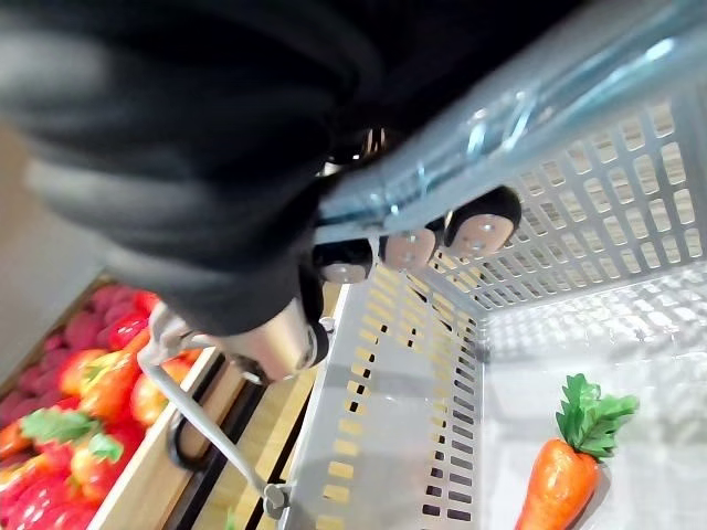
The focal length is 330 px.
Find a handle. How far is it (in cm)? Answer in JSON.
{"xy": [552, 104], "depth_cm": 4.9}
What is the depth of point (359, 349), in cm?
25.0
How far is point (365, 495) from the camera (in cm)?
21.7
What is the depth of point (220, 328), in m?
0.08
